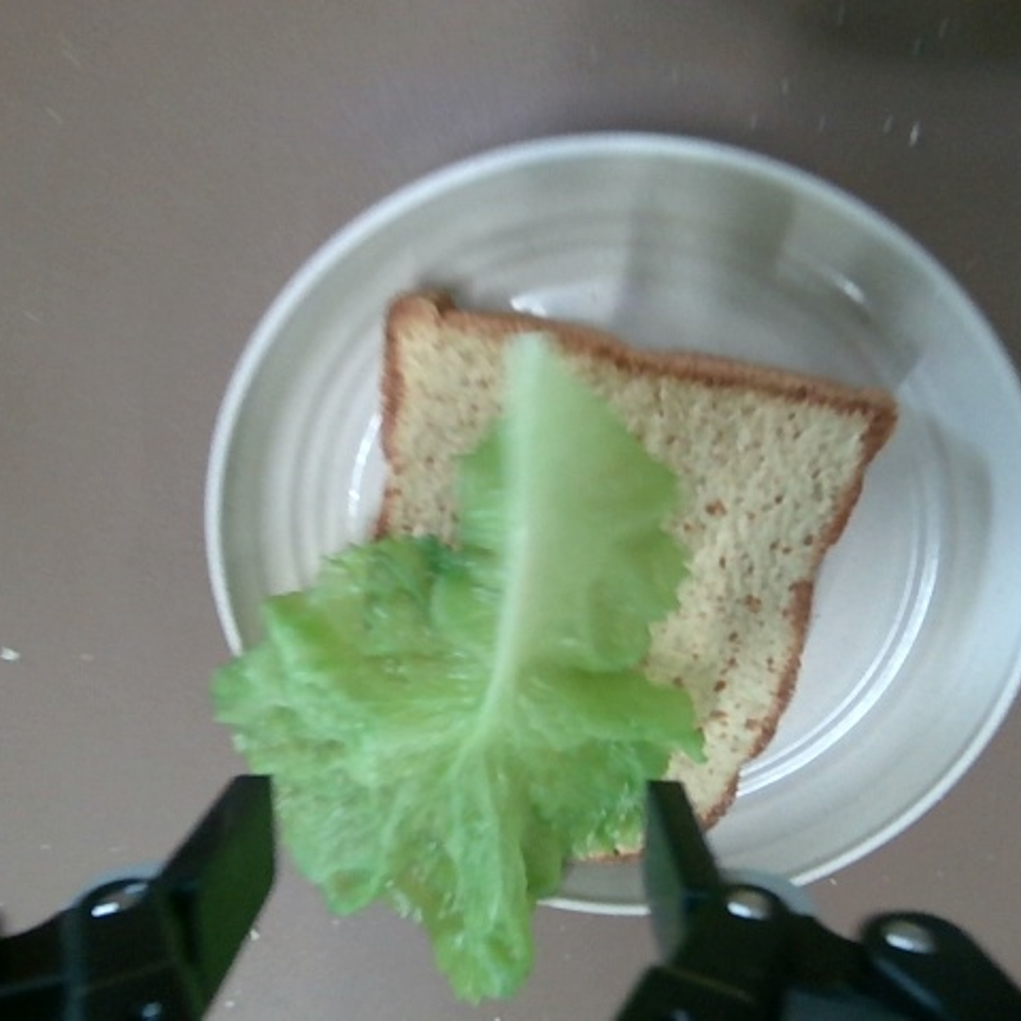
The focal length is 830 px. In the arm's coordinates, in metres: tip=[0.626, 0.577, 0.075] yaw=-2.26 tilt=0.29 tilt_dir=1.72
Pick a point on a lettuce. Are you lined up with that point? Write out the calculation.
Lettuce: pixel (445, 707)
Going straight down, the gripper lands at: (494, 736)
Gap right in the picture ~ -0.012 m
Gap up in the picture ~ 0.005 m
Picture right, in the arm's axes = (cos(yaw), sin(yaw)) = (cos(-2.26), sin(-2.26)) = (-0.636, -0.772)
Picture up, in the arm's axes = (-sin(yaw), cos(yaw)) = (0.772, -0.636)
Move = gap right * picture right + gap up * picture up = -0.012 * (-0.636, -0.772) + 0.005 * (0.772, -0.636) = (0.011, 0.006) m
New position = tip + move = (0.626, 0.577) + (0.011, 0.006) = (0.637, 0.583) m
Distance to move = sqrt(0.011**2 + 0.006**2) = 0.013 m
Lined up (within 0.02 m)? 0.013 < 0.02, so yes
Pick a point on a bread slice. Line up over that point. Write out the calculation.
Bread slice: pixel (766, 447)
Going straight down, the gripper lands at: (494, 736)
Gap right in the picture ~ 0.058 m
Gap up in the picture ~ 0.062 m
Picture right, in the arm's axes = (cos(yaw), sin(yaw)) = (cos(-2.26), sin(-2.26)) = (-0.636, -0.772)
Picture up, in the arm's axes = (-sin(yaw), cos(yaw)) = (0.772, -0.636)
Move = gap right * picture right + gap up * picture up = 0.058 * (-0.636, -0.772) + 0.062 * (0.772, -0.636) = (0.011, -0.084) m
New position = tip + move = (0.626, 0.577) + (0.011, -0.084) = (0.637, 0.493) m
Distance to move = sqrt(0.011**2 + (-0.084)**2) = 0.085 m
Lined up before moving (within 0.02 m)? 0.085 >= 0.02, so no
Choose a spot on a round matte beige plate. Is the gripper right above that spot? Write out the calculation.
Round matte beige plate: pixel (673, 243)
Going straight down, the gripper lands at: (494, 736)
Gap right in the picture ~ 0.035 m
Gap up in the picture ~ 0.107 m
Picture right, in the arm's axes = (cos(yaw), sin(yaw)) = (cos(-2.26), sin(-2.26)) = (-0.636, -0.772)
Picture up, in the arm's axes = (-sin(yaw), cos(yaw)) = (0.772, -0.636)
Move = gap right * picture right + gap up * picture up = 0.035 * (-0.636, -0.772) + 0.107 * (0.772, -0.636) = (0.060, -0.095) m
New position = tip + move = (0.626, 0.577) + (0.060, -0.095) = (0.686, 0.482) m
Distance to move = sqrt(0.060**2 + (-0.095)**2) = 0.112 m
Lined up (within 0.02 m)? 0.112 >= 0.02, so no
